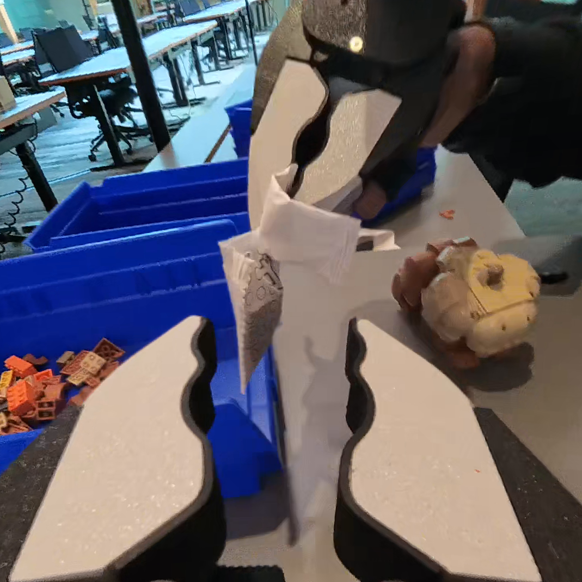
Q: Point (549, 218) and point (246, 110): which of them is farther from the lens?
A: point (549, 218)
Q: Out of point (54, 178) and point (528, 461), which is closer in?
A: point (528, 461)
Q: Determine whether point (402, 159) is located at a distance greater than 0.4 m from the camera.
A: No
Q: How far is point (62, 190) from point (528, 461) in m? Leave out the unit.
A: 4.3
Q: 6 m — is point (103, 124) closer than that to the camera?
A: Yes
